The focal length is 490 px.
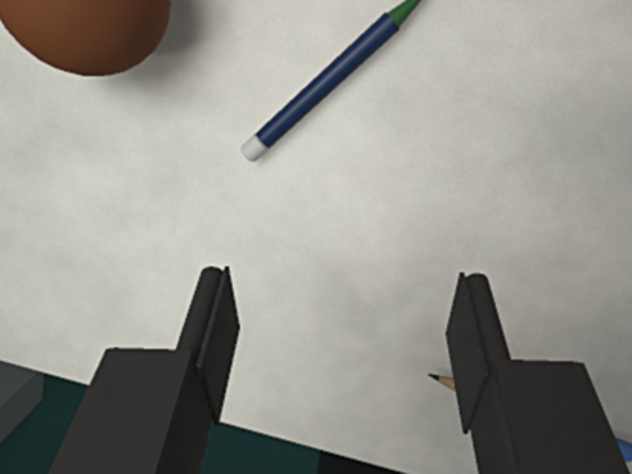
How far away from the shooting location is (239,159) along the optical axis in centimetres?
21.4

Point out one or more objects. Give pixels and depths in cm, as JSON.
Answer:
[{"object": "pen", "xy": [331, 77], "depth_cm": 18.9}]

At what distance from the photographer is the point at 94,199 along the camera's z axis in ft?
0.751

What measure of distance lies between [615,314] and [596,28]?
12.4 cm

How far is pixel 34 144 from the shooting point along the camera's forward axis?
8.76 inches

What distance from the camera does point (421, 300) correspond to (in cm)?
22.8

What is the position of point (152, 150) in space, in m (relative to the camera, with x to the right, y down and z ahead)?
(-0.072, -0.038, 0.217)

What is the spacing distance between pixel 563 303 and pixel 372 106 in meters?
0.123

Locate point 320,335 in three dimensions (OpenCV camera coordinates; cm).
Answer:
(0.3, 4.7, 24.1)

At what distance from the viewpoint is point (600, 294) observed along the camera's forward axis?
0.711ft

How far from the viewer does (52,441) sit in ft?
4.778

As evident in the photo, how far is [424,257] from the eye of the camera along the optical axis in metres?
0.220

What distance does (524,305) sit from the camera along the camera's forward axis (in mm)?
223
